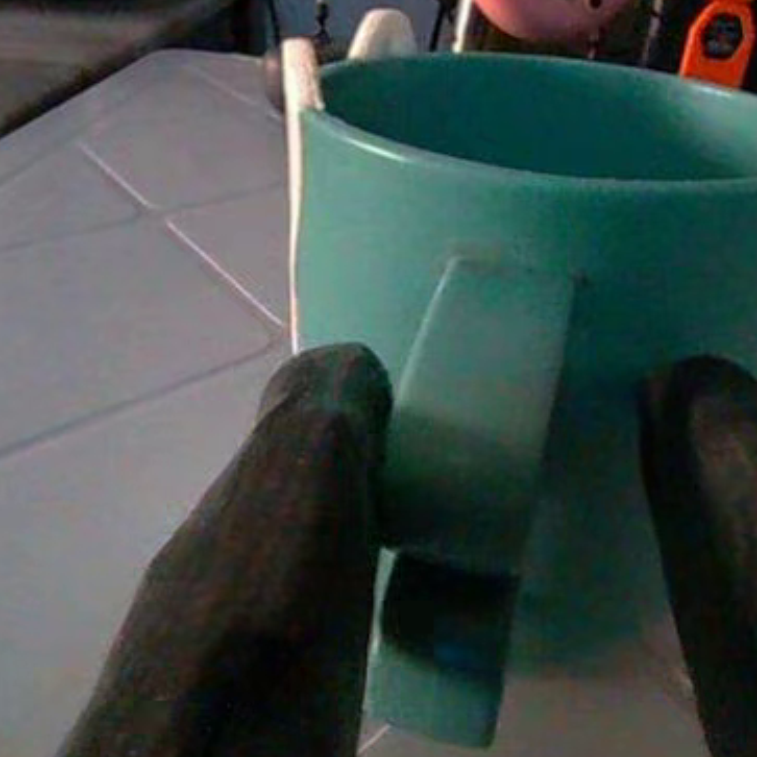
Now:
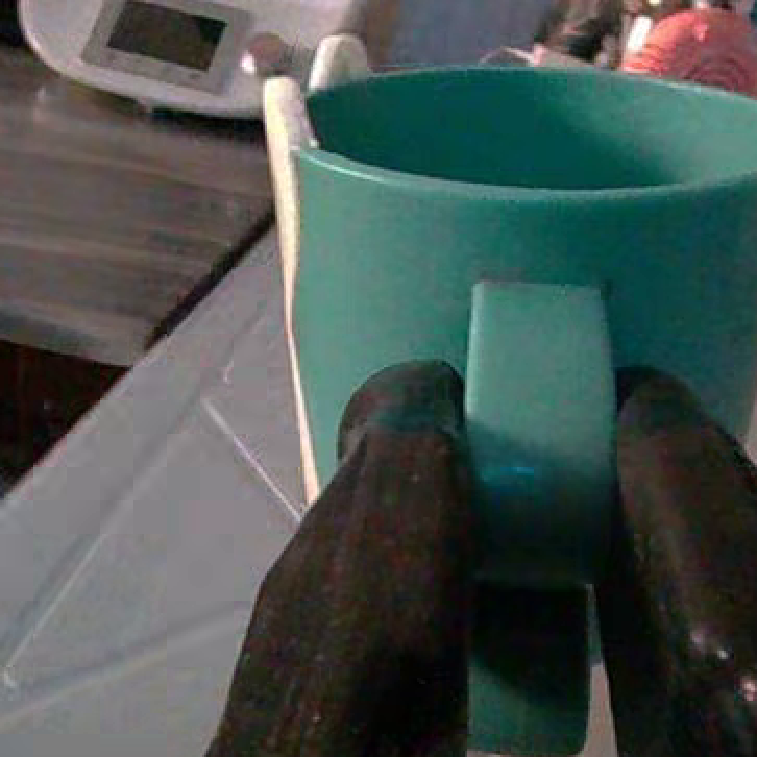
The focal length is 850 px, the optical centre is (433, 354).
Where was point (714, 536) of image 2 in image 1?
on the gripper
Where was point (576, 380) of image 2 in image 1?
moved
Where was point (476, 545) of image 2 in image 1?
on the gripper
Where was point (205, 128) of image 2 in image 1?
[37, 1]
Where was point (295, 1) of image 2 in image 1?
out of view
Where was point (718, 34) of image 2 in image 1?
out of view
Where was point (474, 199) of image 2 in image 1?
moved
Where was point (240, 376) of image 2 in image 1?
out of view
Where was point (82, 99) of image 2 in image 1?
out of view
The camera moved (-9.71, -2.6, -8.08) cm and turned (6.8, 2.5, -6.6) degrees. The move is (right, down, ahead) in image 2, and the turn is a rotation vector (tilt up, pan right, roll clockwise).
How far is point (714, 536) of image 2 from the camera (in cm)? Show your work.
In image 1: it moves with the camera, so can't triangulate
Depth by eye: about 6.4 cm
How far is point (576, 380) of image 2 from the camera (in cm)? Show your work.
In image 1: it moved, so can't triangulate
Depth by eye: about 8.3 cm
